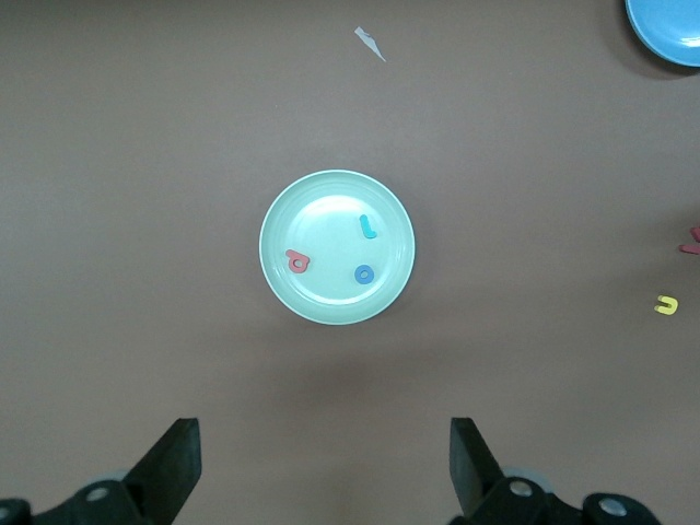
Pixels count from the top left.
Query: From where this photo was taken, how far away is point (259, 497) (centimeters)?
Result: 60.0 cm
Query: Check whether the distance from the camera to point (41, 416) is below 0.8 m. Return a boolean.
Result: true
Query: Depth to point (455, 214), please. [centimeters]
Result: 55.7 cm
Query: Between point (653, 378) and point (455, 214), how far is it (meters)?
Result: 0.362 m
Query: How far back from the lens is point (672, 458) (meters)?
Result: 0.597 m
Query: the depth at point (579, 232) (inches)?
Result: 22.1 in
